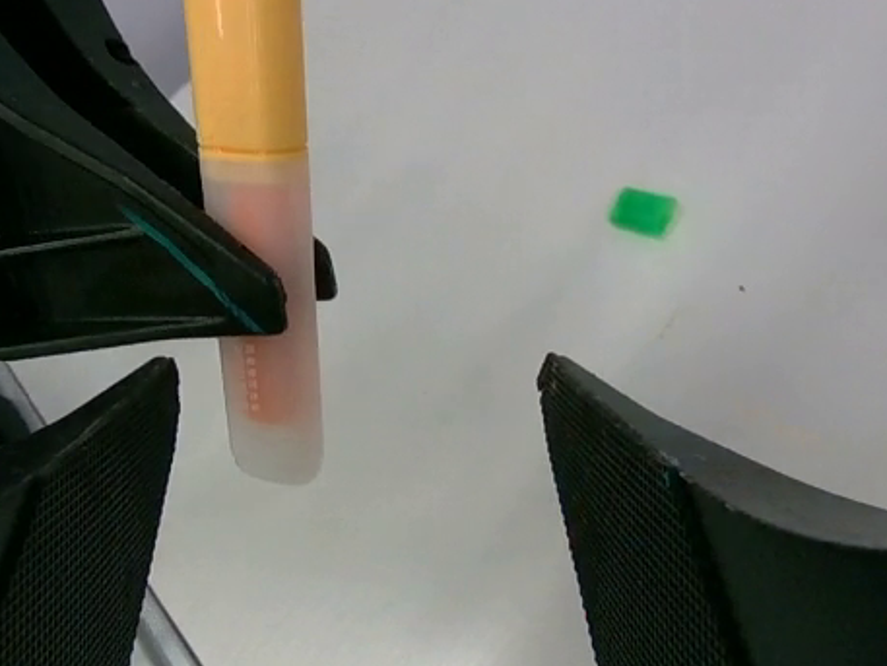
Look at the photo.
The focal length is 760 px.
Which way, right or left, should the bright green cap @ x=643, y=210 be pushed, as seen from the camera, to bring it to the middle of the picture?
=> left
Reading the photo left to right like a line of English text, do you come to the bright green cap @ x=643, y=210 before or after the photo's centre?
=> after
